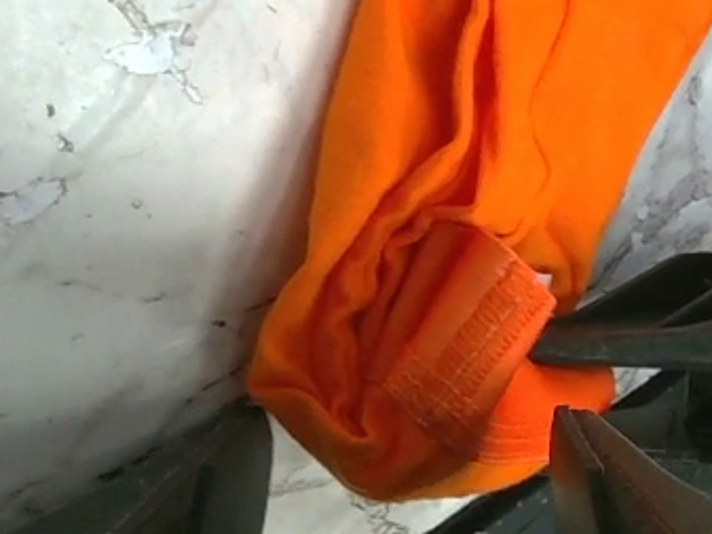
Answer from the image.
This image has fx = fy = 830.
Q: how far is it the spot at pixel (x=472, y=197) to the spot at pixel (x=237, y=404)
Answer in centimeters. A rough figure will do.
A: They're about 6 cm apart.
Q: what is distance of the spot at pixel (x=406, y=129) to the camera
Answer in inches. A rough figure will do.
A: Around 5 in.
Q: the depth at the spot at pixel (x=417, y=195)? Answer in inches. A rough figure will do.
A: Around 6 in.
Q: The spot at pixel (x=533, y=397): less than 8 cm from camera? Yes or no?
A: No.
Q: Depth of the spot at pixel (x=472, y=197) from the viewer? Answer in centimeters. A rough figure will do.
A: Roughly 15 cm from the viewpoint.
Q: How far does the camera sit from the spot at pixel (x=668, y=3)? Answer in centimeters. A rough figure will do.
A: Roughly 18 cm from the viewpoint.
